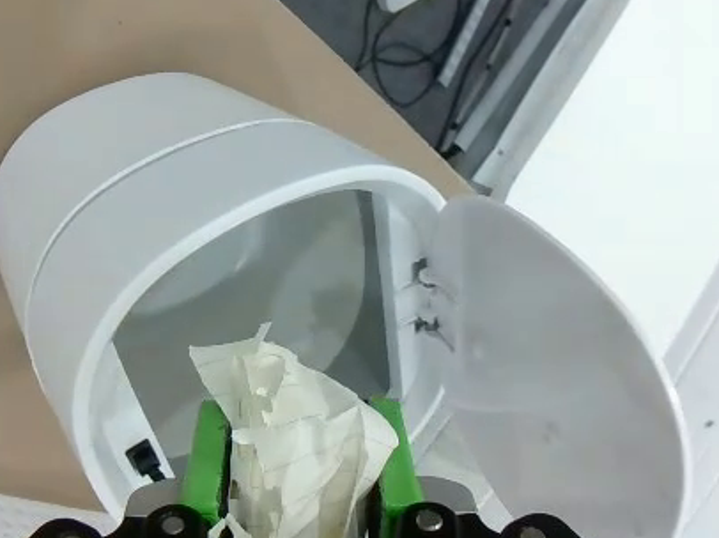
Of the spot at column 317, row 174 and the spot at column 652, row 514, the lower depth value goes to the spot at column 652, row 514.
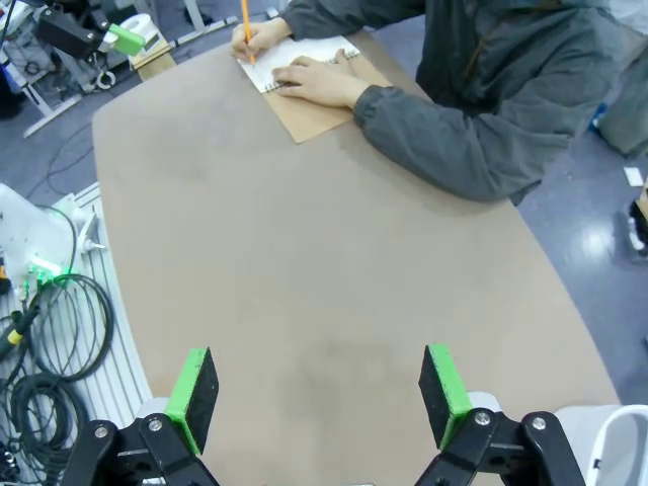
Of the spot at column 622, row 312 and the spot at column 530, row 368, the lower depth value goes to the spot at column 530, row 368.
